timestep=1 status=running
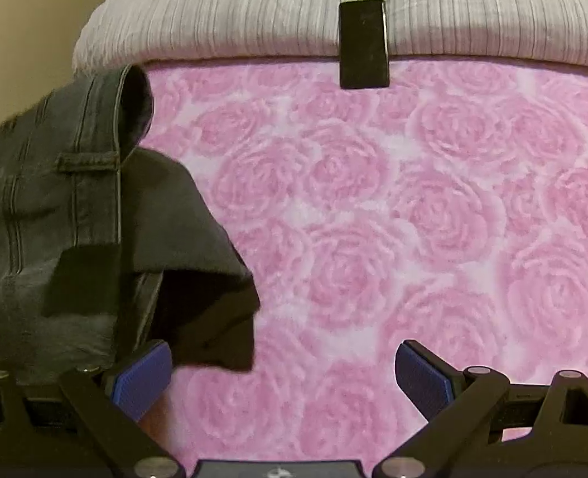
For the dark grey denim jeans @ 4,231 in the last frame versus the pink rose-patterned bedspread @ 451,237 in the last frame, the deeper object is the pink rose-patterned bedspread.
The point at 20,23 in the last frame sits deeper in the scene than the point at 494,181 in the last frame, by 80.8 centimeters.
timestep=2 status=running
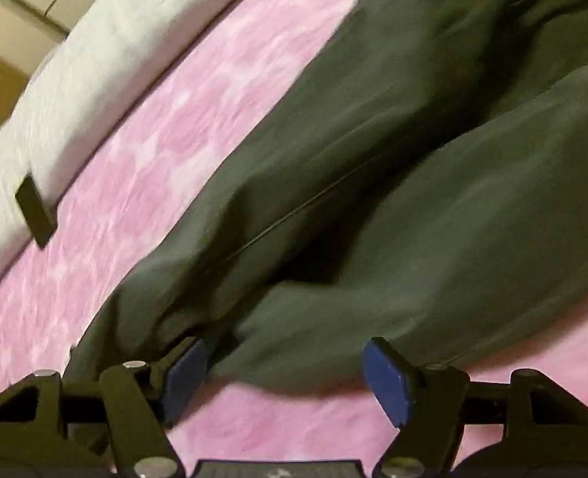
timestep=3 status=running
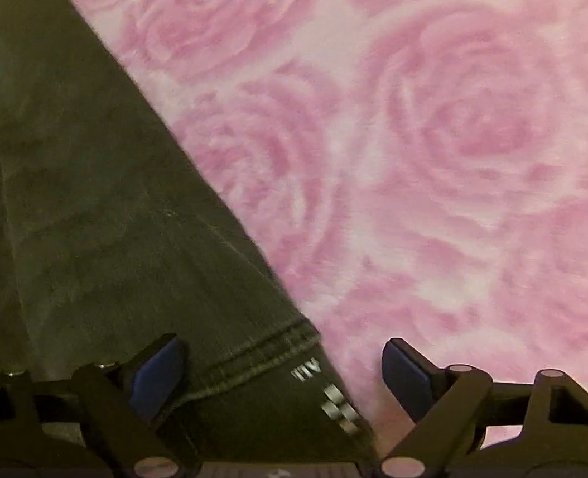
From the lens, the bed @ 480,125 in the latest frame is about 17.9 centimeters away.
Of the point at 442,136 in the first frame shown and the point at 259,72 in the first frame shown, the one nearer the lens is the point at 442,136 in the first frame shown.
